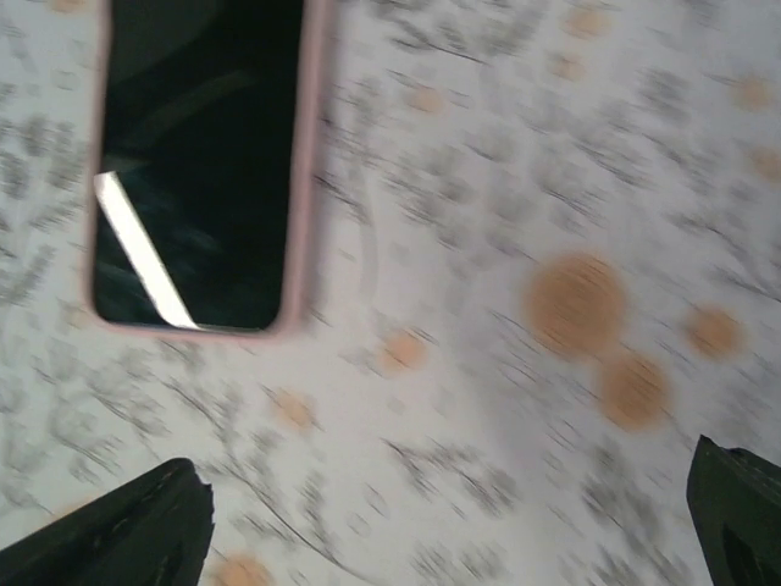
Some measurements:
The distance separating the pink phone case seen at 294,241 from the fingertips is 11.5 cm.
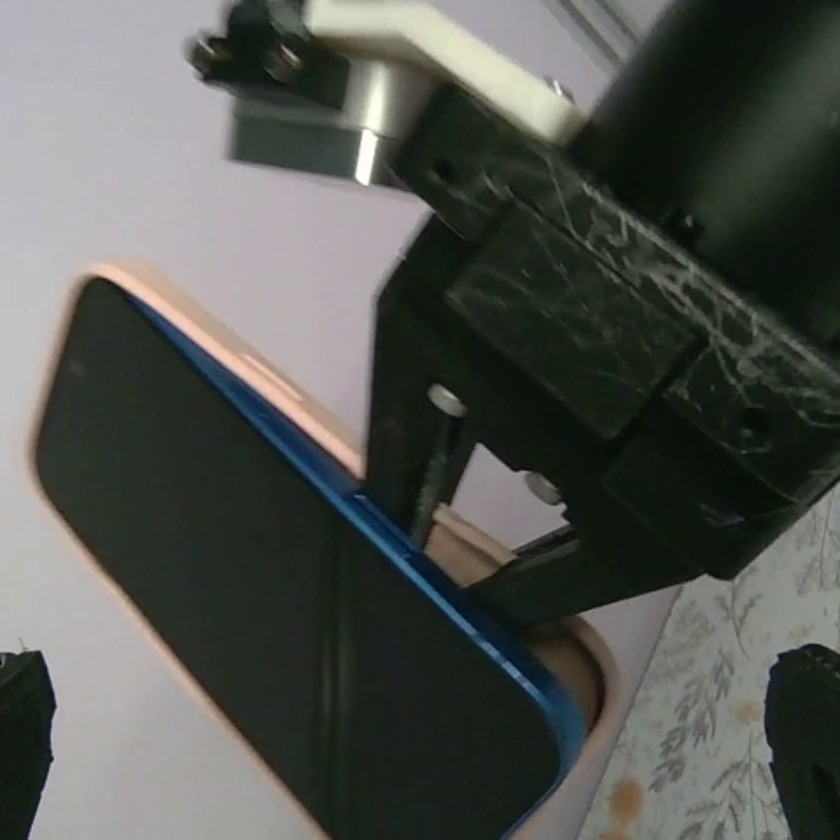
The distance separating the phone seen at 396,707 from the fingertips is 5.3 cm.
